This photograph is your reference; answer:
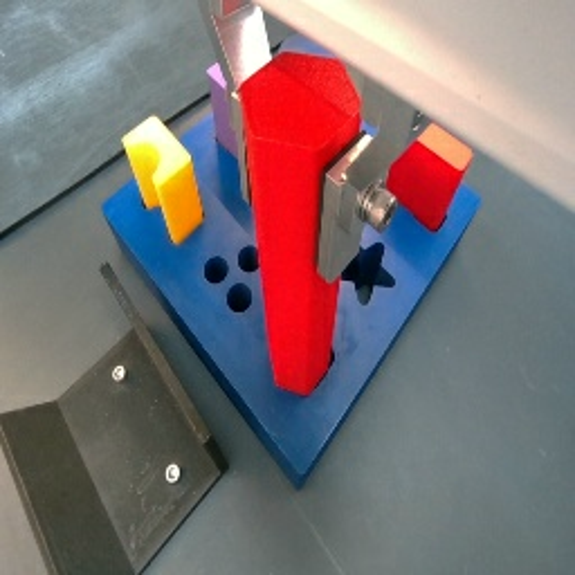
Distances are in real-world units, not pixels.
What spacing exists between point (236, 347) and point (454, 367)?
0.18 metres

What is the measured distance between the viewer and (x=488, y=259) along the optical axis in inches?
12.98

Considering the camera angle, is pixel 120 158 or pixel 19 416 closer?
pixel 19 416

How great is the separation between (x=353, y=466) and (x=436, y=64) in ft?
0.77

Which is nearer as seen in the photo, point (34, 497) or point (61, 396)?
point (34, 497)

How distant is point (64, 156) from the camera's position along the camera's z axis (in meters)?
0.35

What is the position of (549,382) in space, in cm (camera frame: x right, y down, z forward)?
(21.9, 5.9, 28.4)

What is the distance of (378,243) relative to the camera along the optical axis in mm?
277

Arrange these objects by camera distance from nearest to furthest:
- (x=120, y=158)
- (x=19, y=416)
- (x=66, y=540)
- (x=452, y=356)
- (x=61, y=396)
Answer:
(x=66, y=540)
(x=19, y=416)
(x=61, y=396)
(x=452, y=356)
(x=120, y=158)

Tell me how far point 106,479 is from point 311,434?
150mm

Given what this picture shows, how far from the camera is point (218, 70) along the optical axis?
0.912 feet

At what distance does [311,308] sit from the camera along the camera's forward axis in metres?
0.16

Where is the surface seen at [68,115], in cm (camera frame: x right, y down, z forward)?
(-21.5, -13.0, 35.1)

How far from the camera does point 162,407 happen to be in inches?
10.56

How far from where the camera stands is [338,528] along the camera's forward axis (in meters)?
0.24

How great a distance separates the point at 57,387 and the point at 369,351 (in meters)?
0.25

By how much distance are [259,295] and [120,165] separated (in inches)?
8.71

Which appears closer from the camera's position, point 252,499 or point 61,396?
point 252,499

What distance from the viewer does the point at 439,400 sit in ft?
0.91

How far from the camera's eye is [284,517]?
24.6cm

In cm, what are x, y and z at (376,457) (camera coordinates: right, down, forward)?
(7.1, 9.5, 26.1)

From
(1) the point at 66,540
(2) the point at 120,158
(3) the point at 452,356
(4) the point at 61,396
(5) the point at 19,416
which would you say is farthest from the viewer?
(2) the point at 120,158

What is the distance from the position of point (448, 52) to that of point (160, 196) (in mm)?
210
